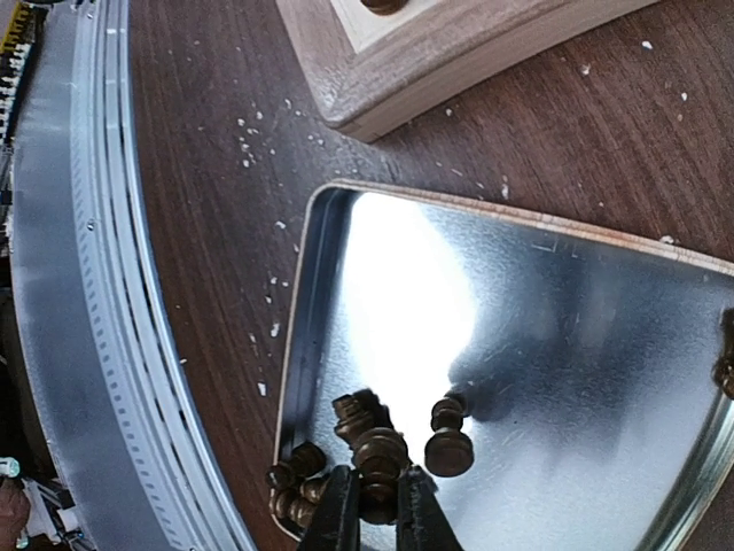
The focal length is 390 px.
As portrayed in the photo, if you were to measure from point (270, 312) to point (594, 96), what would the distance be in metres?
0.158

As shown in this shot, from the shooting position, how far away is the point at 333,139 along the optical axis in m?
0.153

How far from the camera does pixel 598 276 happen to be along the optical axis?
0.353 feet

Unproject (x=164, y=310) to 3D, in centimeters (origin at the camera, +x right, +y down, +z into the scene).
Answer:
(-13.0, 2.4, 22.0)

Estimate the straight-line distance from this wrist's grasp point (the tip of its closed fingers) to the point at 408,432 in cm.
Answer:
5.2

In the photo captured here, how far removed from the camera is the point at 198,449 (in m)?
0.213

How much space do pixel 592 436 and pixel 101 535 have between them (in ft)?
2.023

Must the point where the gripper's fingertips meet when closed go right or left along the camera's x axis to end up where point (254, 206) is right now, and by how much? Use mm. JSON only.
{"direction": "left", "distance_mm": 57}

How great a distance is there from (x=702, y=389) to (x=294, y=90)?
7.87 inches

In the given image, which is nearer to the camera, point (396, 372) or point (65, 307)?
point (396, 372)

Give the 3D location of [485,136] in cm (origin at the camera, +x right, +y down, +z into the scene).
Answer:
(3.9, -4.7, 12.4)

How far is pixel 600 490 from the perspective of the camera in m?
0.107

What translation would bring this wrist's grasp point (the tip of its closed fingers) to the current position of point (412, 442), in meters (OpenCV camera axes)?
(0.014, 0.011, 0.049)

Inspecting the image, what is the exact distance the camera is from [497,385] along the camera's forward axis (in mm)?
125

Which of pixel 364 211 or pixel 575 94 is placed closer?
pixel 575 94

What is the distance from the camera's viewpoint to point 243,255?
0.181m

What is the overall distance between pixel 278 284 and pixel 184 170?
0.099 m

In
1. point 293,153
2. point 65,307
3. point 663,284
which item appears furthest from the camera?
point 65,307

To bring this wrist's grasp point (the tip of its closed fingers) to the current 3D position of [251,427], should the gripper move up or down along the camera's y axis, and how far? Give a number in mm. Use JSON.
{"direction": "down", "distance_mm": 27}

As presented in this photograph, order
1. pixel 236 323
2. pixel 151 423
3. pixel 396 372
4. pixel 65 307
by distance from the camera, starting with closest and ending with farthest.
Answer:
pixel 396 372, pixel 236 323, pixel 151 423, pixel 65 307

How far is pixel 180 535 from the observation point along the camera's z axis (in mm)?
239

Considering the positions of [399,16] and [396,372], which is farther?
[396,372]

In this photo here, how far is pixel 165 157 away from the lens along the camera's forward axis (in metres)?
0.214

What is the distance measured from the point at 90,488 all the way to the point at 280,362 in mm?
433

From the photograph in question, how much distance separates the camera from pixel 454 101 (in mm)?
128

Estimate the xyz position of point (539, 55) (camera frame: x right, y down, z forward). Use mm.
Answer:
(58, -75, 112)

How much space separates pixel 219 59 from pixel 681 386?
26.2 cm
